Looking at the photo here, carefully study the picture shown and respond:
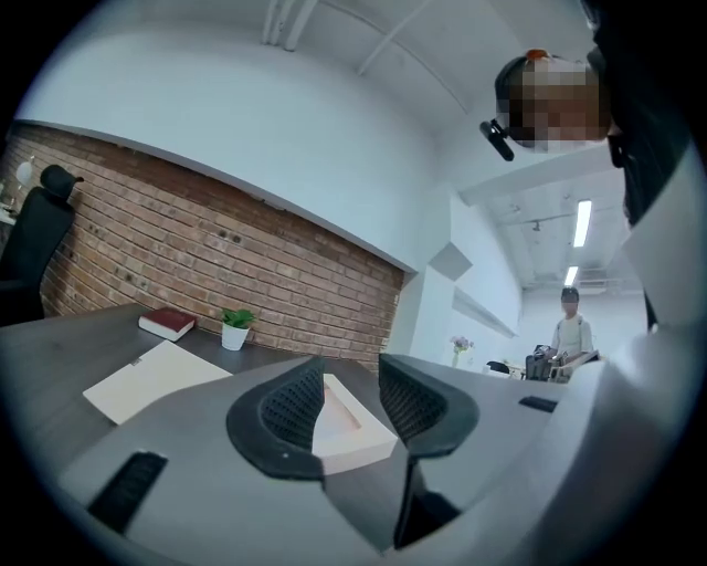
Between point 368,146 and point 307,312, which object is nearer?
point 307,312

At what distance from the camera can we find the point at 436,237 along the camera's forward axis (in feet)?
3.426

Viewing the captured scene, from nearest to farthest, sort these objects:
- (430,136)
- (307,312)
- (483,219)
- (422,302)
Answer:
(307,312)
(422,302)
(430,136)
(483,219)

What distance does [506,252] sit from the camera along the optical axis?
2.611m

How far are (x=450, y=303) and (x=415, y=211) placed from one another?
75.8 centimetres

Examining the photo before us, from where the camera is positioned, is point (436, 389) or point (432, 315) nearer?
point (436, 389)

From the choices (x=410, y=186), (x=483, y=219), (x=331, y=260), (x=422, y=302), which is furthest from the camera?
(x=483, y=219)

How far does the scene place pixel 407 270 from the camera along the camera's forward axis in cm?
112.2

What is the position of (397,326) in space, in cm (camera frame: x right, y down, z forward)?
(31.6, 32.8, 110.9)

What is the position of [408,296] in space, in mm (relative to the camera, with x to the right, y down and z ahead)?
(394, 122, 1121)

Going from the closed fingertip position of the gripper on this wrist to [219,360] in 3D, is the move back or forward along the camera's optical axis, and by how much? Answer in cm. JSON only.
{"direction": "forward", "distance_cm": 32.1}

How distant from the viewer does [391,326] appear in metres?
1.140

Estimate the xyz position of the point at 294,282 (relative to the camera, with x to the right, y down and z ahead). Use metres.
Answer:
(-0.290, 0.016, 0.823)

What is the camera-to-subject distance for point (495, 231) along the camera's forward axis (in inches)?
89.55

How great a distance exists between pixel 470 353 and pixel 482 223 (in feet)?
5.654

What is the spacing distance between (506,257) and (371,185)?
339.5cm

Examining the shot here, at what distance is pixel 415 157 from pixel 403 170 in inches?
11.81

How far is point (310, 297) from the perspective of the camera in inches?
33.94

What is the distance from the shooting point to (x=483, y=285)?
177.7 centimetres

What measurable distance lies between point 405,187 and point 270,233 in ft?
3.197

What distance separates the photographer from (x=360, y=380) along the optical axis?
2.212ft

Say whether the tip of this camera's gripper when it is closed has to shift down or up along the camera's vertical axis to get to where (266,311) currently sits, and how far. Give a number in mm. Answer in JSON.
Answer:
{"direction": "down", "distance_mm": 100}

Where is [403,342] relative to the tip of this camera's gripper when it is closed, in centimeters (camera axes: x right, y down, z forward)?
(33.0, 35.4, 90.6)

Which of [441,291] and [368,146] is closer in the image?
[368,146]

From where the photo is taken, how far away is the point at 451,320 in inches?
61.44

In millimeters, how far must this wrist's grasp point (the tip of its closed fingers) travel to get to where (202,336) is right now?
757

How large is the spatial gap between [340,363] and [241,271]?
2.246 ft
